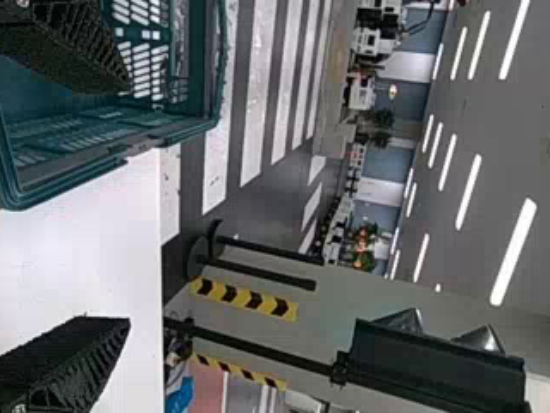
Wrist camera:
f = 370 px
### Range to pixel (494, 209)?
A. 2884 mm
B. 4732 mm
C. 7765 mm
B.

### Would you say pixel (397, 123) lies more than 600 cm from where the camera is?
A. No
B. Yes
B.

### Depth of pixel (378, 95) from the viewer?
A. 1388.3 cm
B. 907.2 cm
A.

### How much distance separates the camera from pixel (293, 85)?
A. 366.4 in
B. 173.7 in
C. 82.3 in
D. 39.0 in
B.

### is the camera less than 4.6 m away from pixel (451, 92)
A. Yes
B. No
B.

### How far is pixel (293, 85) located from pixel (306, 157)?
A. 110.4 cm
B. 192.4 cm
B.

